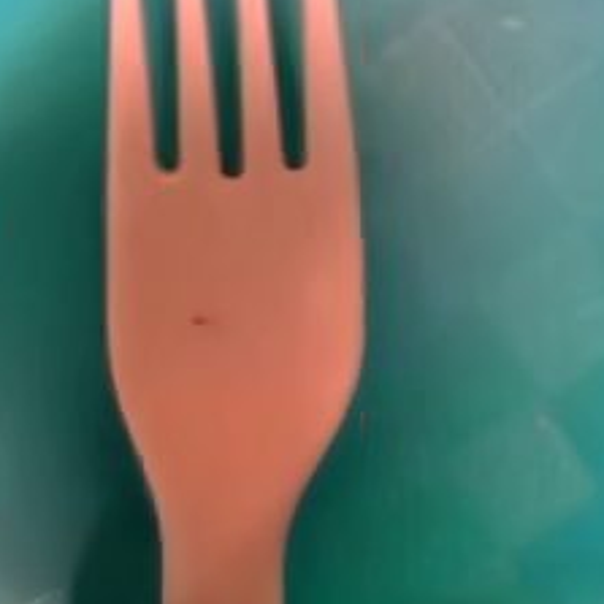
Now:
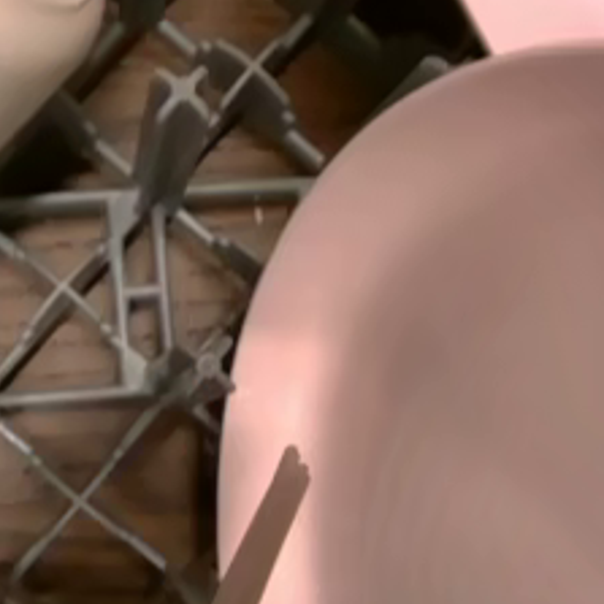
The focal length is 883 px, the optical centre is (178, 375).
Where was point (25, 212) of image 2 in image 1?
out of view
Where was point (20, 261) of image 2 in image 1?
out of view
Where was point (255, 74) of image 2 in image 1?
out of view
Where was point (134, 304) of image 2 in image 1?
out of view
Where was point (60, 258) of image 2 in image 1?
out of view
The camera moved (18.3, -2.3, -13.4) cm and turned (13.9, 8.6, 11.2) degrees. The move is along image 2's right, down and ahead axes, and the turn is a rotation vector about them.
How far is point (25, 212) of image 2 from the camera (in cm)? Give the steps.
Match in image 1: out of view, so can't triangulate
Depth ≈ 23.1 cm
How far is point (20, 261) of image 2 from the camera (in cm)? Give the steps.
Match in image 1: out of view, so can't triangulate
Depth ≈ 22.9 cm
